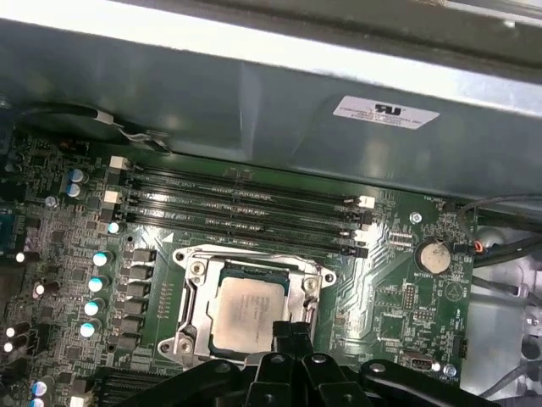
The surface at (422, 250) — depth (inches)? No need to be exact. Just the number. 8
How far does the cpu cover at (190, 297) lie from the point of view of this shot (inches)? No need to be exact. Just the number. 8
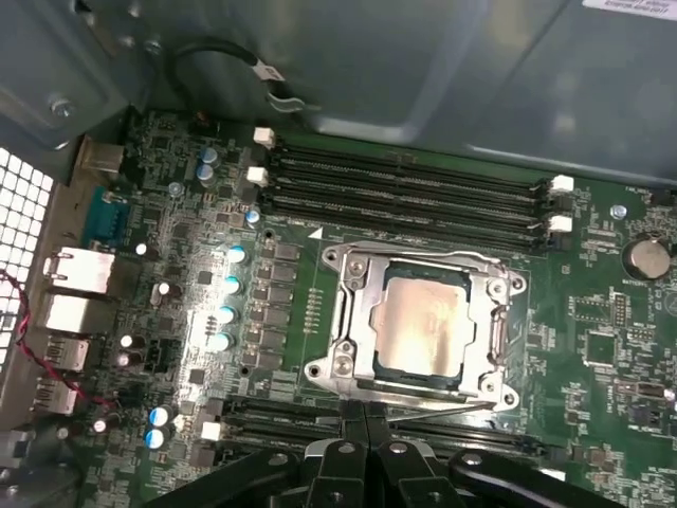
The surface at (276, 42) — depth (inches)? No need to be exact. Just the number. 6
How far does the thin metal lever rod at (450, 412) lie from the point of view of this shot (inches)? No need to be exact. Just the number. 8
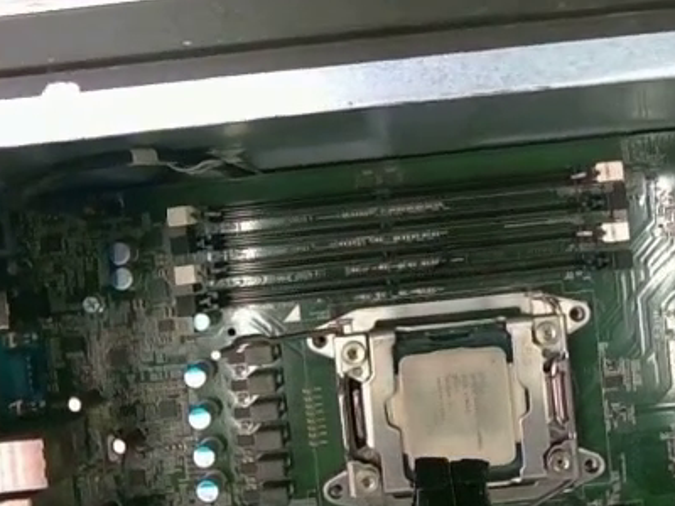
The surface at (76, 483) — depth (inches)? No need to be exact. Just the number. 10
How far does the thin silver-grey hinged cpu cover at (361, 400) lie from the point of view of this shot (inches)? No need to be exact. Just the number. 10
